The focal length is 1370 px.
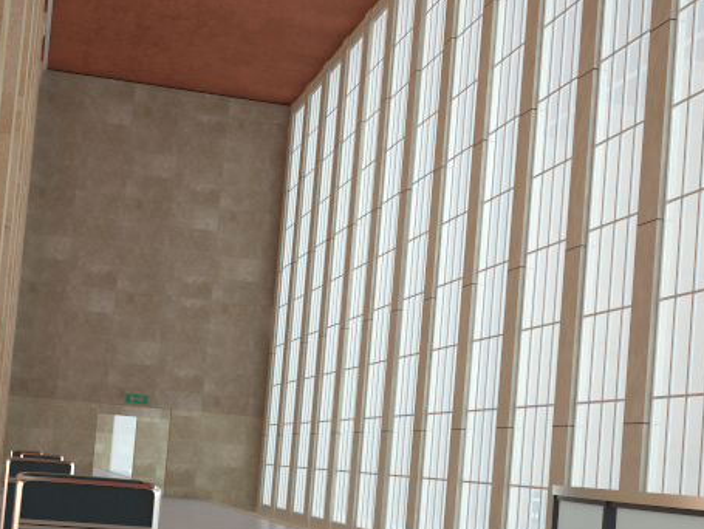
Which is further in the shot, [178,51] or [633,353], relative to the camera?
[178,51]

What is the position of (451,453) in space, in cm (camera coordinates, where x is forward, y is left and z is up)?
(3284, -240, -459)

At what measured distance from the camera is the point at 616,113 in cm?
2604

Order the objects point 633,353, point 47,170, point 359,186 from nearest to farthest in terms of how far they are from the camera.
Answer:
point 633,353
point 359,186
point 47,170

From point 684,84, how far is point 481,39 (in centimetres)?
1160

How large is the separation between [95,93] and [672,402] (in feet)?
134

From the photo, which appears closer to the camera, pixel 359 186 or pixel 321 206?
pixel 359 186

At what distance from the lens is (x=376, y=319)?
42.1 metres

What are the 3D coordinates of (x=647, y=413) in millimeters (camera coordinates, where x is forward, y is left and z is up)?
(22902, -5004, -2524)

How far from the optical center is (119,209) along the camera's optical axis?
58.3 m

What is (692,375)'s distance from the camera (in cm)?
2171

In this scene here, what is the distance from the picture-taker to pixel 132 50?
54.5m

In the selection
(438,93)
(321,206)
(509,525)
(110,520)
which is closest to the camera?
(110,520)

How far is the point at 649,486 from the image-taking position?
2267cm

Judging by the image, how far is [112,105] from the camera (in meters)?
58.8

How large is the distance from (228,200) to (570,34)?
106 feet

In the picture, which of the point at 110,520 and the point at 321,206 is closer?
the point at 110,520

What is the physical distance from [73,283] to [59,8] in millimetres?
12348

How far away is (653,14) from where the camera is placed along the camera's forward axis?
2462cm

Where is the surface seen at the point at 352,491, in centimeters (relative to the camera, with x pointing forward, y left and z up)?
(4198, 0, -702)

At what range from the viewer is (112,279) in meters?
57.9

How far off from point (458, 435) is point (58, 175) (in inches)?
1199

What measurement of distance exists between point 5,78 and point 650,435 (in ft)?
39.3
